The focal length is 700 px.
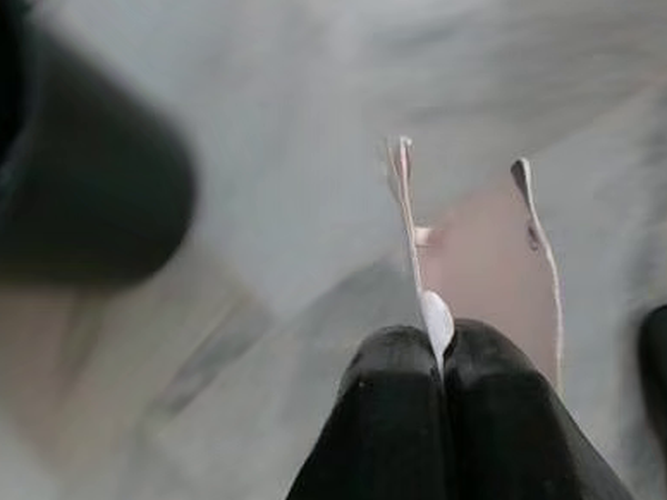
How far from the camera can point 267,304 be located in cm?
76.1

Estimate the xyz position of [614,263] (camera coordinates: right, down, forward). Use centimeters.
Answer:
(25.3, 1.2, 61.8)

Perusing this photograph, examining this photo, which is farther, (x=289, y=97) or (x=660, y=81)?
(x=289, y=97)

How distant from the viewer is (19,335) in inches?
35.46

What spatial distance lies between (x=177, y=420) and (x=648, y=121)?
1.908 ft

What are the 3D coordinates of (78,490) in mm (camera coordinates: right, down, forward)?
(-307, 290, 844)

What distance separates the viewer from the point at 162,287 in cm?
82.7

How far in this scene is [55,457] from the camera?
0.861m

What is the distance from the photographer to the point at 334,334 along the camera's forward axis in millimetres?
721

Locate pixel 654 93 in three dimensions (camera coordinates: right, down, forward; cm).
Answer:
(28.9, -14.1, 62.4)

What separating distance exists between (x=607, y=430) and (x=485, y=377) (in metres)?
0.604

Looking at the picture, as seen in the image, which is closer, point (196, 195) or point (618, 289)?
point (618, 289)

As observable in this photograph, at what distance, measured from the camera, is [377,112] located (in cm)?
72.9

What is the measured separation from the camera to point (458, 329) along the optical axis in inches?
3.49

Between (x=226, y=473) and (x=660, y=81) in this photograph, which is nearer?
(x=660, y=81)

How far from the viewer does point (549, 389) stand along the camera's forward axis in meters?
0.071

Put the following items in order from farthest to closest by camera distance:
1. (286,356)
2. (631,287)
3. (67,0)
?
(67,0) > (286,356) > (631,287)

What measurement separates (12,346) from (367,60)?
56.6 centimetres

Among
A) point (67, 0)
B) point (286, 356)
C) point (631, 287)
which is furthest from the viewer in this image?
point (67, 0)

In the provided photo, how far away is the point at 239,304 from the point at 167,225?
0.378 feet

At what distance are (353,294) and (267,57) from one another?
0.286 m

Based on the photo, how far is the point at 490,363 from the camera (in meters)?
0.074

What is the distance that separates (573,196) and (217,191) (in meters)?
0.391
